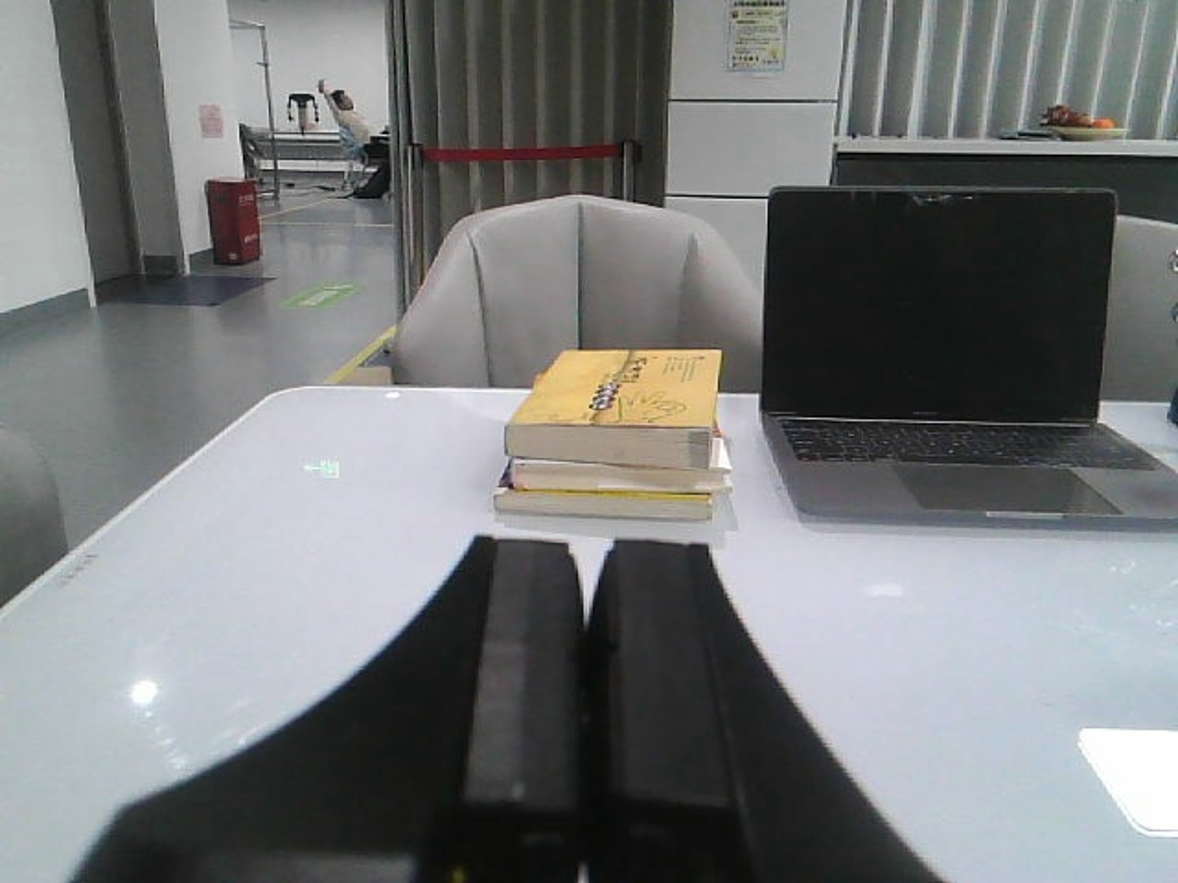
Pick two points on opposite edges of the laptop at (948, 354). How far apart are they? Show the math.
Real size ≈ 29.6 cm
Endpoints: (765, 351), (1102, 358)
Apparent size = √((1102 - 765)² + (358 - 351)²) = 337 px
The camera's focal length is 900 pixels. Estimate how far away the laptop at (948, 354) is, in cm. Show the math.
Depth = focal length · real size / apparent size = 900 · 29.6 / 337 = 79.1 cm
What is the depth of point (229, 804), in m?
0.066
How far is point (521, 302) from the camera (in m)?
1.167
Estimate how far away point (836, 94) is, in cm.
312.8
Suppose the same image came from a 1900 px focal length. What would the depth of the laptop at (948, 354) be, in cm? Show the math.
Depth = focal length · real size / apparent size = 1900 · 29.6 / 337 = 166.9 cm
